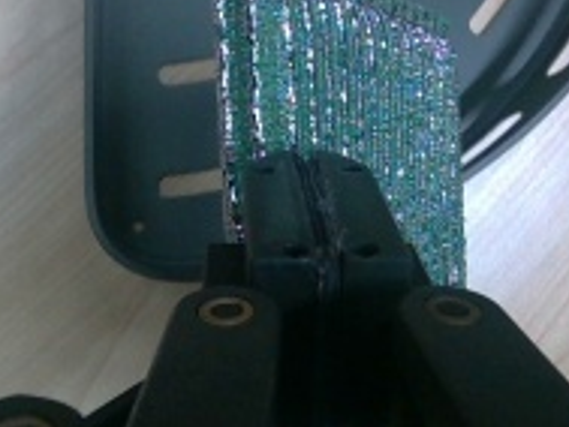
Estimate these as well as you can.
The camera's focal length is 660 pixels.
the spot at <115, 58> vs the spot at <260, 347>, which is further away Answer: the spot at <115, 58>
camera to the spot at <13, 386> distance pls Answer: ~0.226 m
Calculate the distance from the spot at <432, 163> to the spot at <260, 347>. Answer: ~0.125 m
What's the camera depth reading for the spot at <432, 163>? Answer: ~0.183 m
